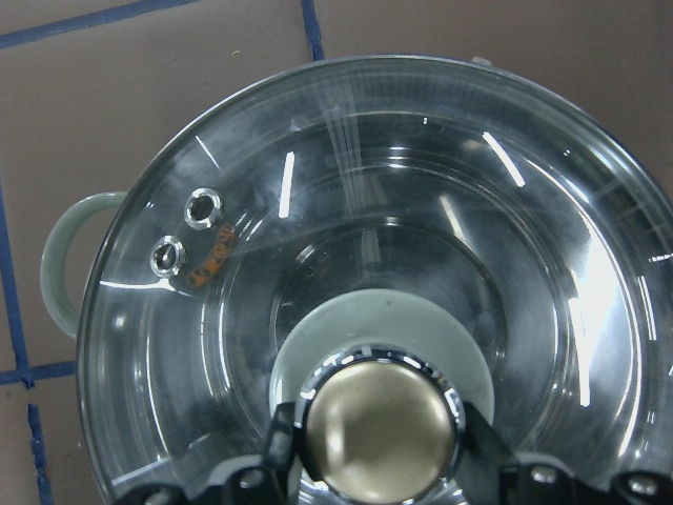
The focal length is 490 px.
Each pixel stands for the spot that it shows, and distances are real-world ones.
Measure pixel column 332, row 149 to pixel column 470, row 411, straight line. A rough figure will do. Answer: The distance is about 132 millimetres.
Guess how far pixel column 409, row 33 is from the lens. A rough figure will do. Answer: Close to 314 millimetres.
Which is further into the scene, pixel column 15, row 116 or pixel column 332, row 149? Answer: Pixel column 15, row 116, by depth.
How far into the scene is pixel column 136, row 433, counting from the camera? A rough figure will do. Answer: Maybe 202 millimetres.
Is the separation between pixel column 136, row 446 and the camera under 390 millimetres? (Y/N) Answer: Y
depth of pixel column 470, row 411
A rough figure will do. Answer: Its depth is about 144 millimetres.
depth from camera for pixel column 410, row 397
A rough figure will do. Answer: Depth: 135 millimetres.
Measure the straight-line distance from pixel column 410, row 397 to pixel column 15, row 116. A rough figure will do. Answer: The distance is about 353 millimetres.
